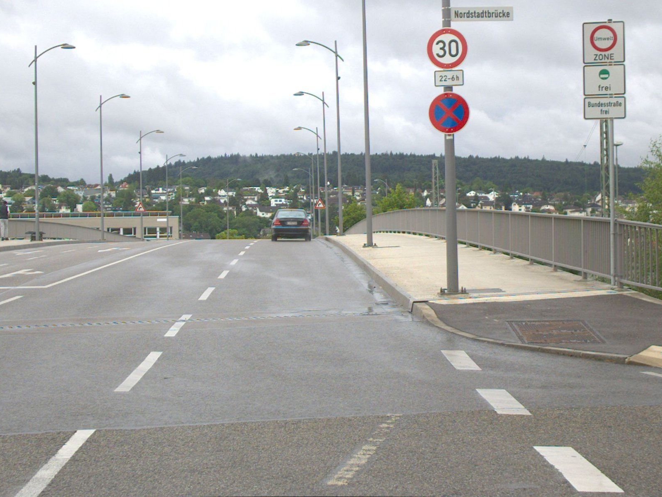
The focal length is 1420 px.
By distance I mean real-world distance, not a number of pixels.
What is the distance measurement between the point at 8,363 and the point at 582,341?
643 cm

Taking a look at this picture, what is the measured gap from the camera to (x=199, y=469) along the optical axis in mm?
8621

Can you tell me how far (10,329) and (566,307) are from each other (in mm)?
7167

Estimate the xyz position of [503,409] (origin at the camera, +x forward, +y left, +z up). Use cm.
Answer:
(1134, -138, -127)

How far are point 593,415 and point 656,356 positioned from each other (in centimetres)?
412

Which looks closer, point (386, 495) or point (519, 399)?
point (386, 495)

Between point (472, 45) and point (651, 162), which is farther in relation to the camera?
point (651, 162)

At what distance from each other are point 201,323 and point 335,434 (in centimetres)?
876

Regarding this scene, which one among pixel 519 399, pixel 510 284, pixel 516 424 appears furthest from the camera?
pixel 510 284

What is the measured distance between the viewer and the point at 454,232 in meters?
43.0

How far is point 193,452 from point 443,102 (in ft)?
38.6

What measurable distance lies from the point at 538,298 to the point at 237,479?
487 inches

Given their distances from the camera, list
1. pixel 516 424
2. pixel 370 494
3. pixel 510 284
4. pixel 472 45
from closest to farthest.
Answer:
pixel 370 494, pixel 516 424, pixel 472 45, pixel 510 284

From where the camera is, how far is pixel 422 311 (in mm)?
19568

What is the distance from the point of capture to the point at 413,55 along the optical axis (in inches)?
791

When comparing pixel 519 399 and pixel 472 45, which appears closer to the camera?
pixel 519 399

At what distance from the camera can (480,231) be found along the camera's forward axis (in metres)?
36.8

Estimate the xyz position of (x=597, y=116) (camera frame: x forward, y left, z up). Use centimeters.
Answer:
(2022, -379, 187)

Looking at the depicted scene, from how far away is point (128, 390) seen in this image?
12.2 meters

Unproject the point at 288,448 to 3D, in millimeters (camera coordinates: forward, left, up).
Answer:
(9331, 278, -1306)

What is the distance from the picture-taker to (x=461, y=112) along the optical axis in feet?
65.9

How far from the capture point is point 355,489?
315 inches

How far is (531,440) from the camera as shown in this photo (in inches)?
384
